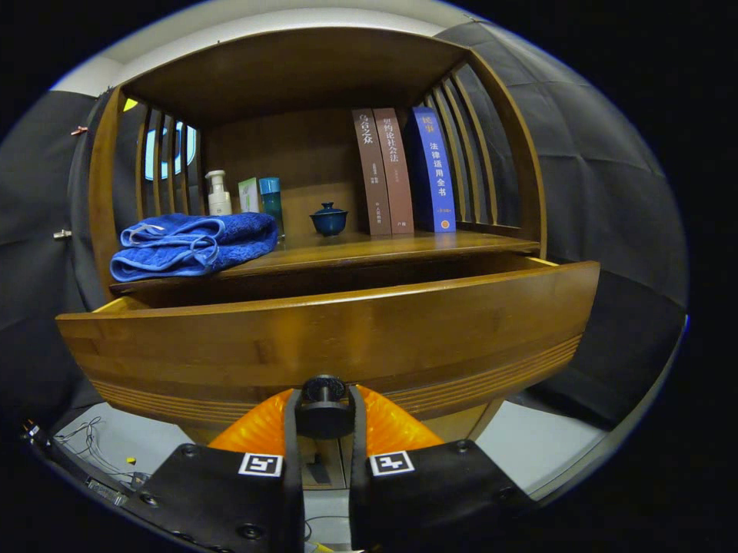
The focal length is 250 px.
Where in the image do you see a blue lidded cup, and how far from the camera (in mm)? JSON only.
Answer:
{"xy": [328, 220], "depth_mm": 432}

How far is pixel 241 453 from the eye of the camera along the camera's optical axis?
0.056 meters

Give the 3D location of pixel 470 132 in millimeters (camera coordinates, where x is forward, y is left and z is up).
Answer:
(338, -188, 281)

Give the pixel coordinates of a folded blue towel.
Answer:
[190, 243]

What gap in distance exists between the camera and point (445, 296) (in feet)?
0.468

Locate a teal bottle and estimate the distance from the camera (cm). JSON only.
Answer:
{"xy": [270, 198], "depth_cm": 41.4}

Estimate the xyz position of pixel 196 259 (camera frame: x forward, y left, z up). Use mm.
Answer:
(179, 146, 19)

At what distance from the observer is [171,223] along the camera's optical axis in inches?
10.19

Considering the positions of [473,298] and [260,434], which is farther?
[473,298]

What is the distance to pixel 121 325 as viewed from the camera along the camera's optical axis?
10.9 centimetres

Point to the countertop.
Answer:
(383, 248)

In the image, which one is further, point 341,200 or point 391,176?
point 341,200

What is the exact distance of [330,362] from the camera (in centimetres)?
14.0

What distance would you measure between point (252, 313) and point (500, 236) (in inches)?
12.88

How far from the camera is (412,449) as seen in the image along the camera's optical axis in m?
0.066

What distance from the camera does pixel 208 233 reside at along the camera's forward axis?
21.6cm

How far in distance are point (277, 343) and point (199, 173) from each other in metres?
0.545

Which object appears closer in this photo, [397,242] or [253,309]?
[253,309]

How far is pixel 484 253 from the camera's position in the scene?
0.241m

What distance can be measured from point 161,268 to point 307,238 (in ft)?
0.922

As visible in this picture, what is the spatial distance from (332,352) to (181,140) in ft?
1.827

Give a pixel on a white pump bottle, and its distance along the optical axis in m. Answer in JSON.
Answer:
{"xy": [217, 193], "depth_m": 0.389}
